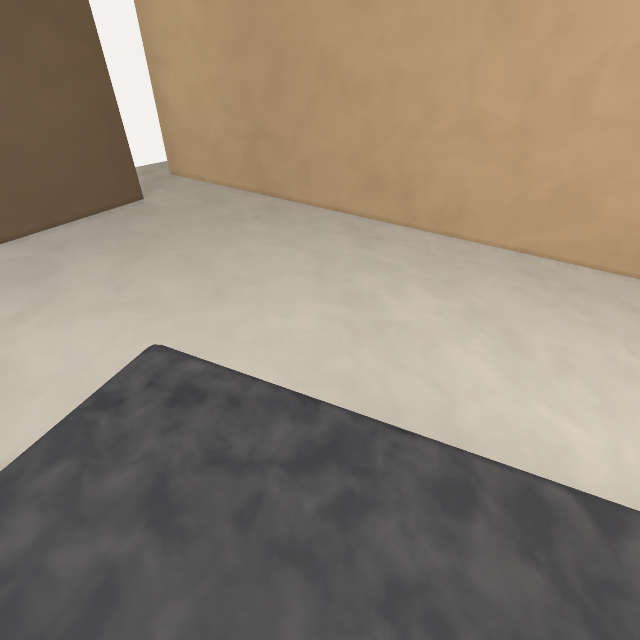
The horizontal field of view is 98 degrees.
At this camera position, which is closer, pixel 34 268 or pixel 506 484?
pixel 506 484

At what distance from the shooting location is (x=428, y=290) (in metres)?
2.019

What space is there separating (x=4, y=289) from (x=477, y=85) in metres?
3.513

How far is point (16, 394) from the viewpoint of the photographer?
3.480 ft

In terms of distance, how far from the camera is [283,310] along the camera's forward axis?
1645 millimetres

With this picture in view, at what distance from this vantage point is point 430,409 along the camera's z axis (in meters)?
1.225

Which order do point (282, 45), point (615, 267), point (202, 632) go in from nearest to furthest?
1. point (202, 632)
2. point (282, 45)
3. point (615, 267)

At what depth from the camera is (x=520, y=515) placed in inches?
9.89

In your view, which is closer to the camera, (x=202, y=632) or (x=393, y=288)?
(x=202, y=632)

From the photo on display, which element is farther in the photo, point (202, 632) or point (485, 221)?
point (485, 221)

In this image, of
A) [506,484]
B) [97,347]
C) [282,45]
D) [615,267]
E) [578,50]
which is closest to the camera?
[506,484]

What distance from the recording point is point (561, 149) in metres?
2.277

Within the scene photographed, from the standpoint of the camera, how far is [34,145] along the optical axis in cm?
186.4

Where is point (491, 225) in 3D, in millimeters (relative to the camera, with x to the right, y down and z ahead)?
(1709, -942, 2750)

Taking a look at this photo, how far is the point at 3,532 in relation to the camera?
0.666 feet

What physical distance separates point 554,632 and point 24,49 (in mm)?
3118

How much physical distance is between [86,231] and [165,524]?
2657 millimetres

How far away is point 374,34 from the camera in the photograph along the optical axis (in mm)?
2222

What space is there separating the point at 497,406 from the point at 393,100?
8.534ft

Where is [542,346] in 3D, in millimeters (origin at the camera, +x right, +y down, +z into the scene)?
(1342, 160, 1665)

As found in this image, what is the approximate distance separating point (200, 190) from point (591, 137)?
11.971 ft

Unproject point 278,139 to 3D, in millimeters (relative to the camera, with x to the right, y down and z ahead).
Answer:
(-435, -1891, 2891)

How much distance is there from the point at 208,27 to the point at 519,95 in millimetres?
2768
